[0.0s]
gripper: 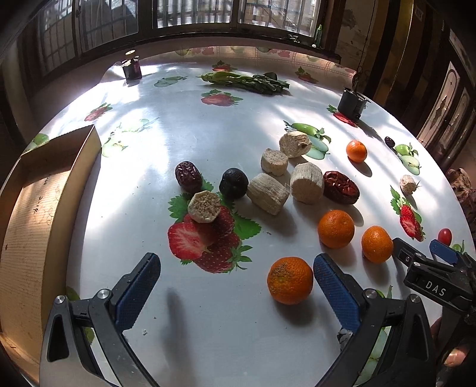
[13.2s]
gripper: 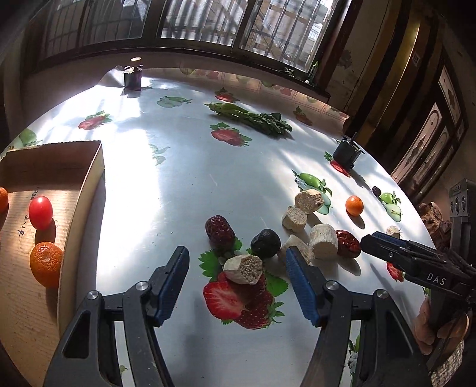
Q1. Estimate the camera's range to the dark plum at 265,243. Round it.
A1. 6 inches

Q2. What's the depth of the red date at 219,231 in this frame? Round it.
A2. 6 inches

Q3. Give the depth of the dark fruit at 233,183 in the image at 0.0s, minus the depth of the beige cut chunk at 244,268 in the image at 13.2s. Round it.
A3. 1 inch

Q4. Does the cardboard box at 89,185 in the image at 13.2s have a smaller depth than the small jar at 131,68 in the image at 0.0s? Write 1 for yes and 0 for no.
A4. 1

